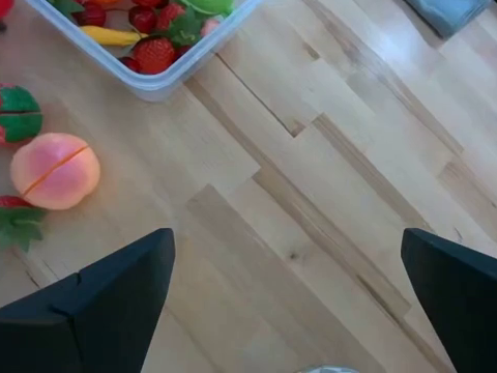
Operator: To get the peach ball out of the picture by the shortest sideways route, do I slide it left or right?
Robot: left
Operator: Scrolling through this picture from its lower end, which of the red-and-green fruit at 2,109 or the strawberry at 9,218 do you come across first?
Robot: the strawberry
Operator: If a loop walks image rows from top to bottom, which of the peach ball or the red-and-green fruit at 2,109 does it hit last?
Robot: the peach ball
